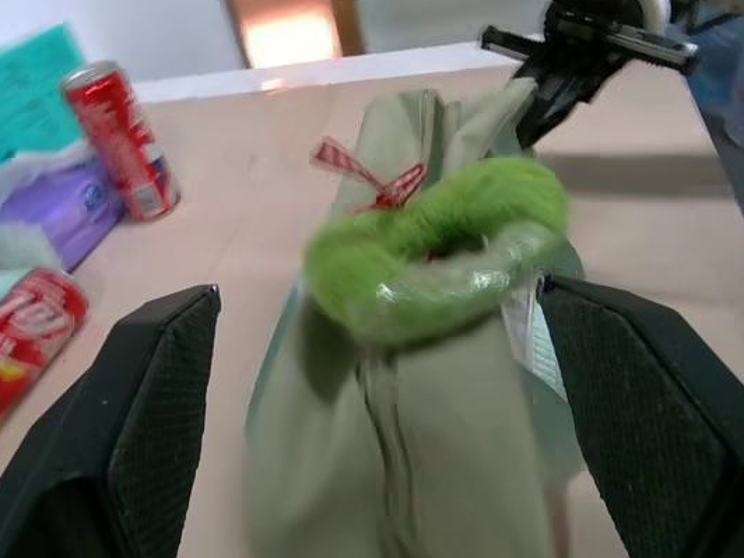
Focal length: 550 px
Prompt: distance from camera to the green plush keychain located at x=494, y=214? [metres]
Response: Maybe 0.155 m.

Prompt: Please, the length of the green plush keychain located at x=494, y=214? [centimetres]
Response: It's about 7.4 cm long.

